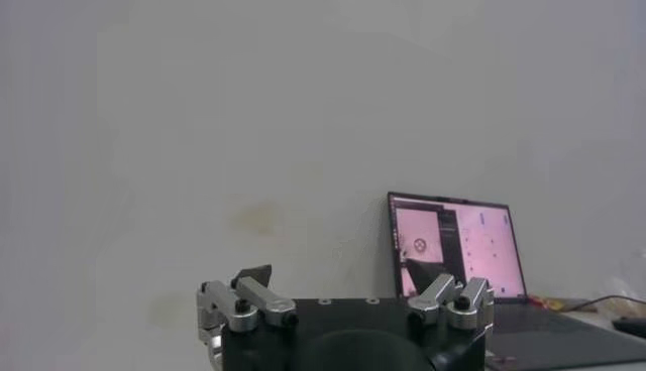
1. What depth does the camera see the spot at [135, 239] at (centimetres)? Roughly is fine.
60 cm.
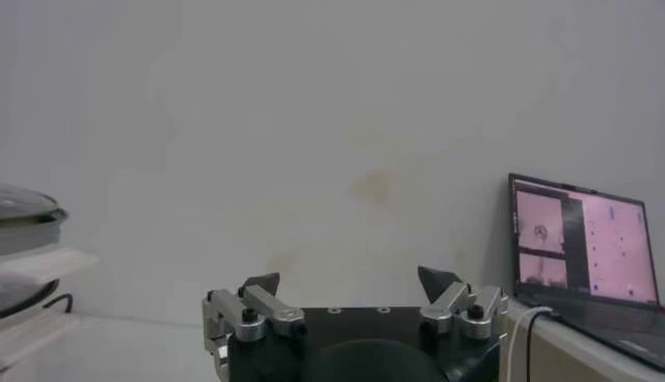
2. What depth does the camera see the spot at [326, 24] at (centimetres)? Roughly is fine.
68 cm.
